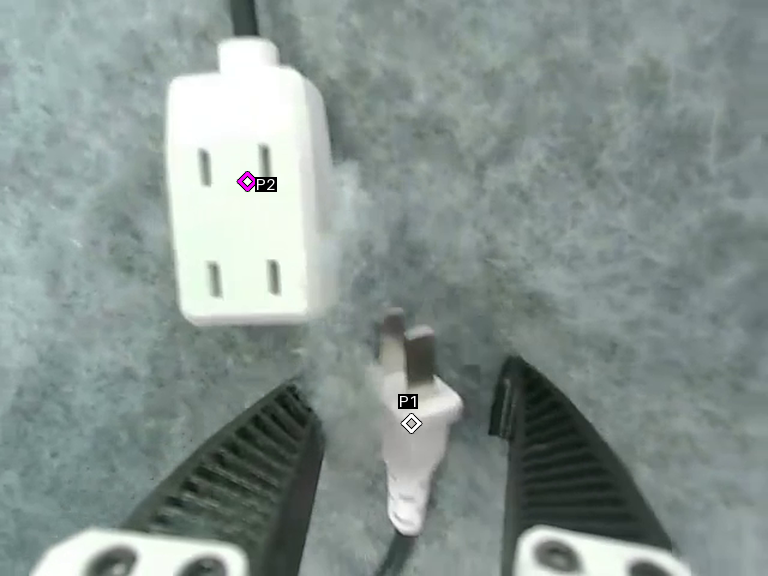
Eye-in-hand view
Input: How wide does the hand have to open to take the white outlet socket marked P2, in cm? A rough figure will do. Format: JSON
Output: {"result_cm": 3}
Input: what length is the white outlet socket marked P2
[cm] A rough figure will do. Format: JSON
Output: {"result_cm": 6}
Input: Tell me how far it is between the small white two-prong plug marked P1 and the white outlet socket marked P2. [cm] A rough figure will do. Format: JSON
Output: {"result_cm": 6}
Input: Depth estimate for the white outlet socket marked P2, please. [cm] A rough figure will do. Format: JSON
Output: {"result_cm": 10}
